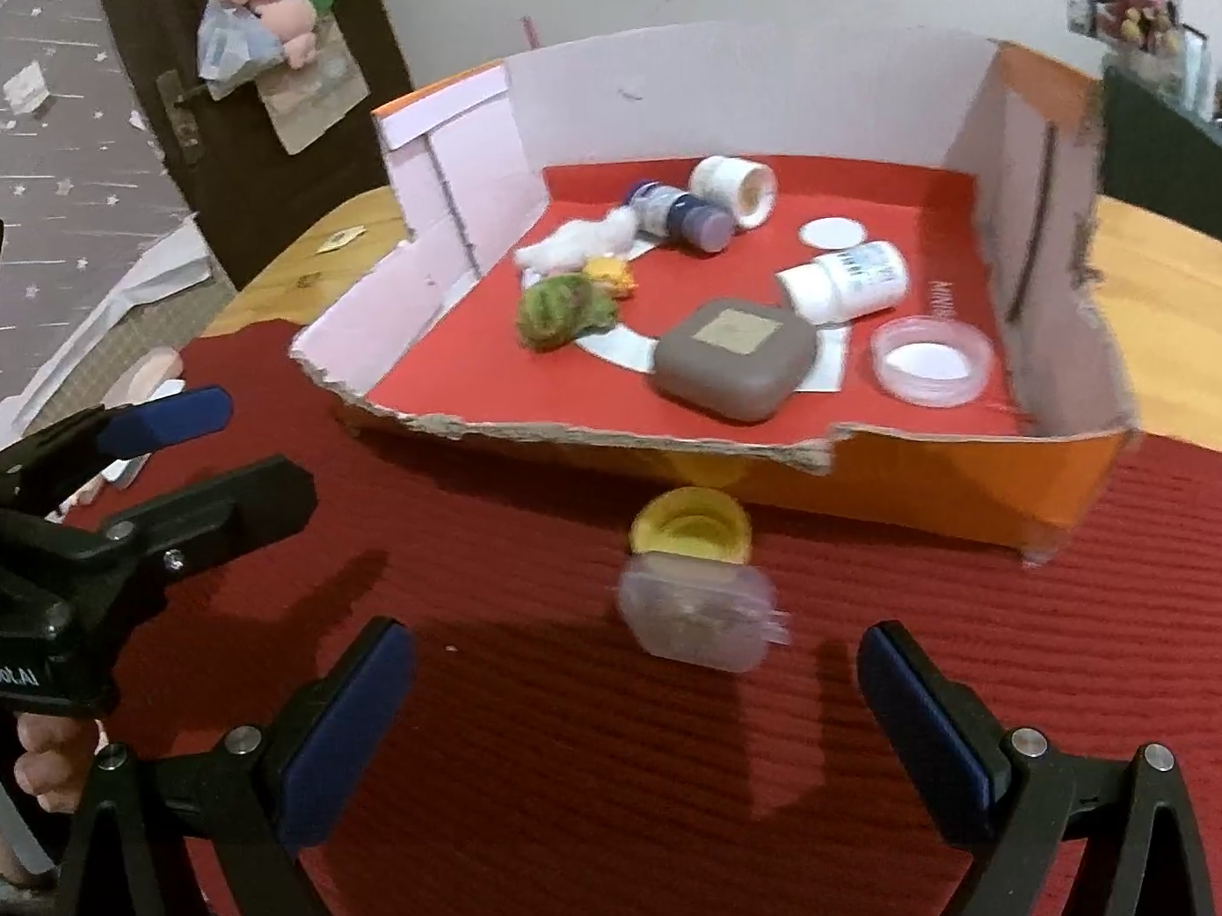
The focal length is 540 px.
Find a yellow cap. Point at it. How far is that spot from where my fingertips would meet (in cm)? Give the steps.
Where the fingertips would meet: pixel (634, 620), depth ≈ 12.9 cm
Yellow cap: pixel (691, 526), depth ≈ 14.6 cm
Forward = object depth − fingertip depth = 14.6 − 12.9 = 1.7 cm
Right of the fingertips ≈ 1.5 cm
Down from the fingertips ≈ -2.2 cm
Total distance = √(forward² + right² + down²) = √(1.7² + 1.5² + (-2.2)²) = 3.2 cm
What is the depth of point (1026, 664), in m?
0.10
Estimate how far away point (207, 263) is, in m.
0.83
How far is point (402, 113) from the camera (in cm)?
19.2
